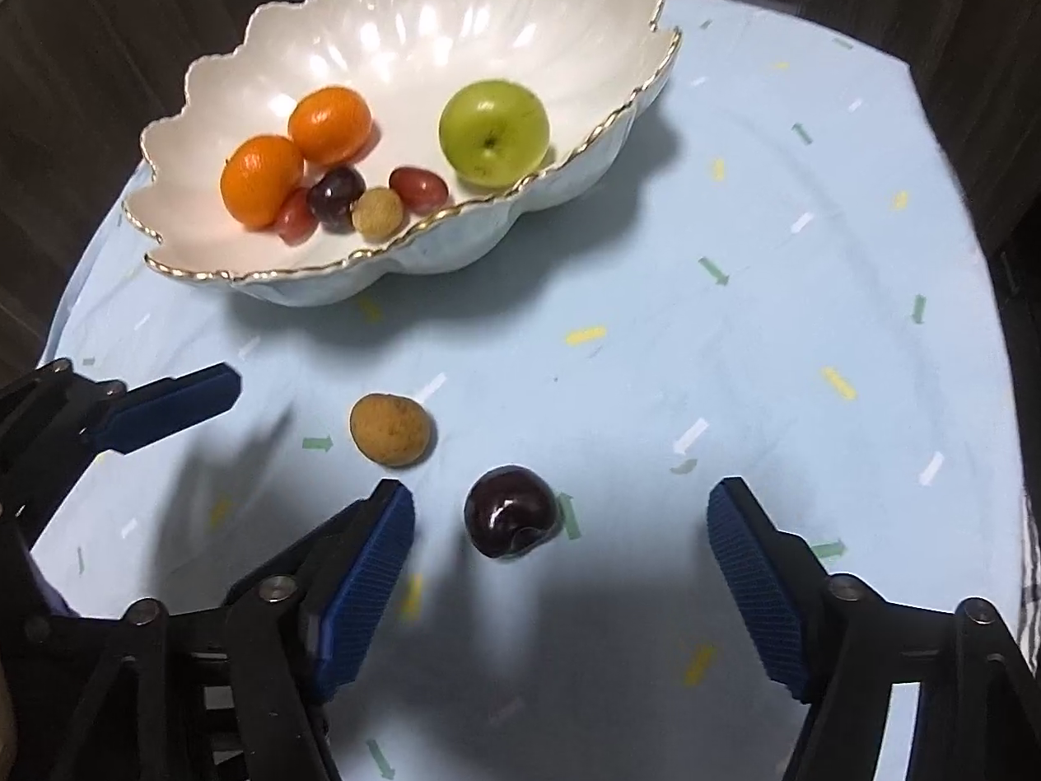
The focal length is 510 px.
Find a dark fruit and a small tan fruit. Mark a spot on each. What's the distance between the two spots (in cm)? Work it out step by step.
Dark fruit: pixel (509, 506), depth ≈ 14.5 cm
Small tan fruit: pixel (389, 428), depth ≈ 15.9 cm
Gap across the image ≈ 4.6 cm
Depth gap = 15.9 - 14.5 = 1.4 cm
Straight-line distance = √(gap across the image² + depth gap²) = √(4.6² + 1.4²) = 4.8 cm
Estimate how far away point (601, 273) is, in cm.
20.3
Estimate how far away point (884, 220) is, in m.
0.198
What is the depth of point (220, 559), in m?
0.159
